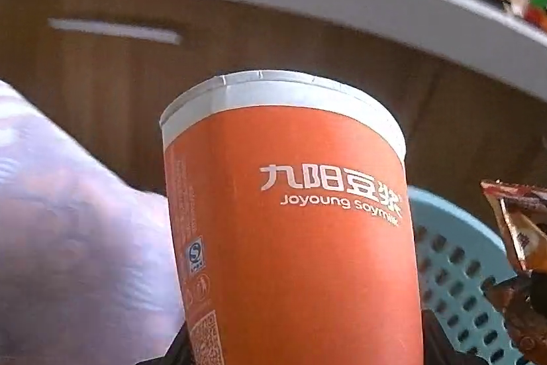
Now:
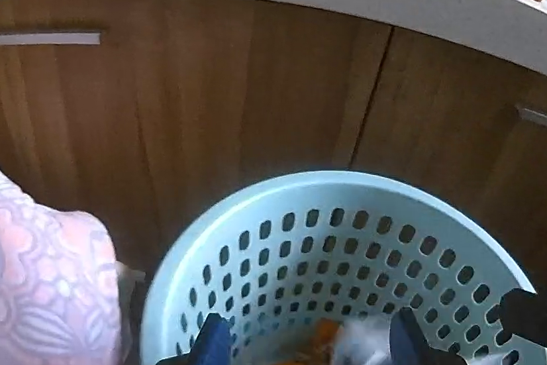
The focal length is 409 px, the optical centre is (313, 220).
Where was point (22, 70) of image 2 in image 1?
[92, 56]
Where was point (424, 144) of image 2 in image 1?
[459, 165]
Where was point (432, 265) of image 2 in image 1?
[458, 274]
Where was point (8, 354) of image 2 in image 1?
[103, 306]
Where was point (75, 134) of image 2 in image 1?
[137, 124]
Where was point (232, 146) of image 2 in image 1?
hidden
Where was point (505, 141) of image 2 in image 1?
[529, 169]
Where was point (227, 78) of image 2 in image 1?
hidden
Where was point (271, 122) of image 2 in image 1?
hidden
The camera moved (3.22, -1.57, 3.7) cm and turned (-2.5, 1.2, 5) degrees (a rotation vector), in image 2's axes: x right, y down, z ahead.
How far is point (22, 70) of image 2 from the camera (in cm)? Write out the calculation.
Match in image 1: (92, 56)
Lens distortion: too large to triangulate
Estimated depth ~ 29.2 cm
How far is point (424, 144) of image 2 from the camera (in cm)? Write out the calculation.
Match in image 1: (459, 165)
Lens distortion: too large to triangulate
Estimated depth ~ 35.5 cm
